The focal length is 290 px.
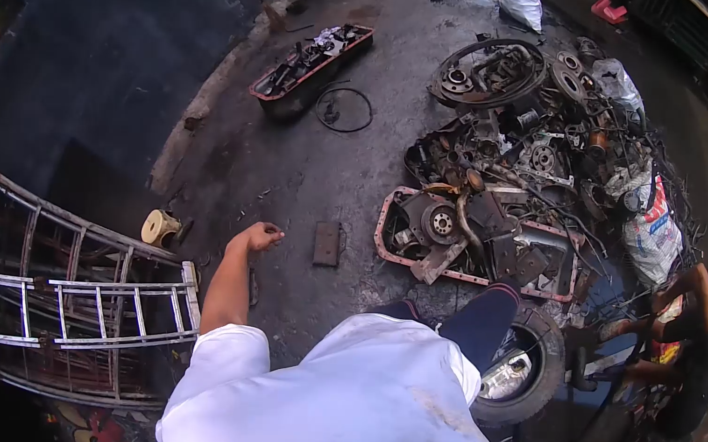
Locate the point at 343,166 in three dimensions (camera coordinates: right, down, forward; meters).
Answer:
(-0.069, -0.348, 1.821)

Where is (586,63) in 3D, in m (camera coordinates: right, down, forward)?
(2.029, -1.386, 1.602)

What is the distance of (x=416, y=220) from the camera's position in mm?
1272

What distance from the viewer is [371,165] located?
5.845 feet

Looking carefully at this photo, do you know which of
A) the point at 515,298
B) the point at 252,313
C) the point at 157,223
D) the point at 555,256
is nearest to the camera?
the point at 515,298

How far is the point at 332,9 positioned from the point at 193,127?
1.783 m

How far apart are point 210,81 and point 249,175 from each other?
1.248 m

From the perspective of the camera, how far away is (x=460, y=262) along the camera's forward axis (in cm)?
131.6

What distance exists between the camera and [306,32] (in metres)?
2.334

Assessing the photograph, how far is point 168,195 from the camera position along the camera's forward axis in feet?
6.992

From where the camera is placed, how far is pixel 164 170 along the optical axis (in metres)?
2.159

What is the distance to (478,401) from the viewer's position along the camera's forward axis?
3.545 ft

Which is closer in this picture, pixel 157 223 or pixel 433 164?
pixel 433 164

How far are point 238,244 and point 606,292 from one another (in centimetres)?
189.9

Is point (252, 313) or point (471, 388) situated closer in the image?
point (471, 388)

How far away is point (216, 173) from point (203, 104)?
2.557 feet

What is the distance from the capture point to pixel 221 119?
7.336 feet

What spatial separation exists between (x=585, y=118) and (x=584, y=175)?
509 mm

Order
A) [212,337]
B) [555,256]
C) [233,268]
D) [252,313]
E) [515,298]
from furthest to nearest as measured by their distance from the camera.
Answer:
[252,313]
[555,256]
[515,298]
[233,268]
[212,337]

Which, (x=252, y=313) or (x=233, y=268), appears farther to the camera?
(x=252, y=313)

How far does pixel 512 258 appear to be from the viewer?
46.33 inches

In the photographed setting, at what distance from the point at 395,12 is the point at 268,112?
1.590 meters

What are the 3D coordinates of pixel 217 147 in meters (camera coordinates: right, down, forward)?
(-1.157, -0.606, 2.164)
